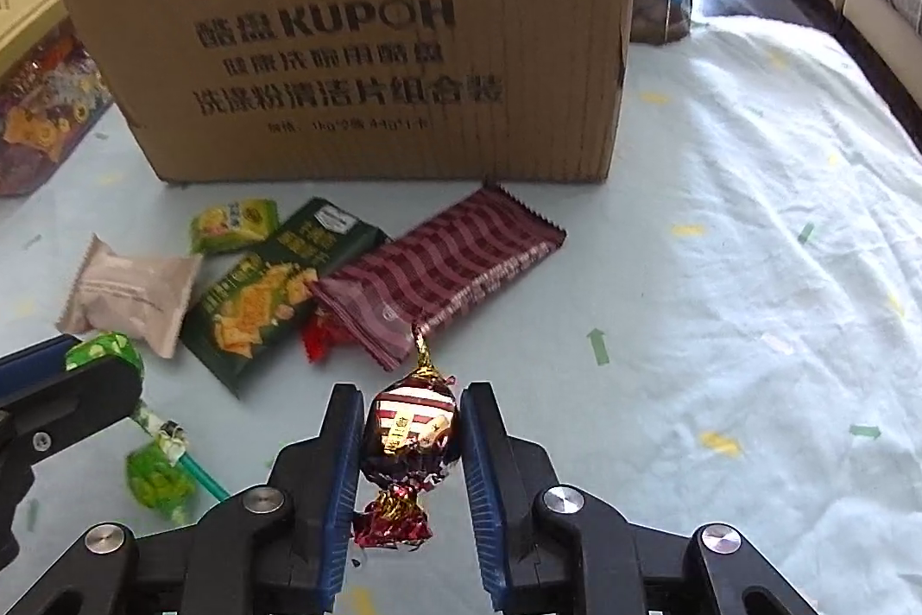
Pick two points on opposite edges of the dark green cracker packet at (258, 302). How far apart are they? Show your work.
Physical size ≈ 8.3 cm
Edges: (201, 360), (347, 214)
Size in the image = √((347 - 201)² + (360 - 214)²) = 206 px
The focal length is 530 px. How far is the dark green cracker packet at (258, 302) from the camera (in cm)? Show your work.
Depth = focal length · physical size / size in the image = 530 · 8.3 / 206 = 21.4 cm
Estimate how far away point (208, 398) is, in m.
0.187
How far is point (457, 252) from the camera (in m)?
0.199
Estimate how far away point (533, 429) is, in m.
0.164
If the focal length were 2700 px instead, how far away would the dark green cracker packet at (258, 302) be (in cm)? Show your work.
Depth = focal length · physical size / size in the image = 2700 · 8.3 / 206 = 108.8 cm
